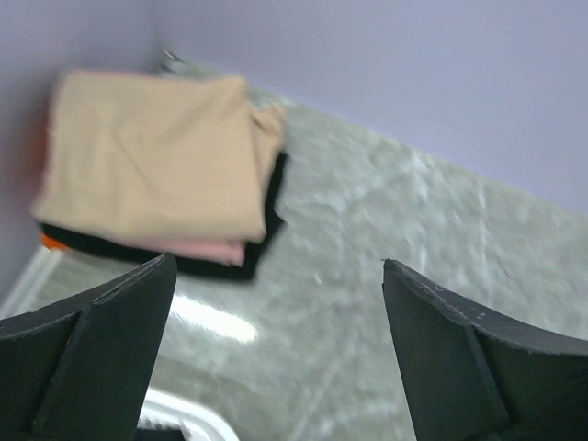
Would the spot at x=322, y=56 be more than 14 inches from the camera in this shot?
Yes.
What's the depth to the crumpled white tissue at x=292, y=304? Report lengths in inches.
Crumpled white tissue not visible.
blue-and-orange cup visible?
No.
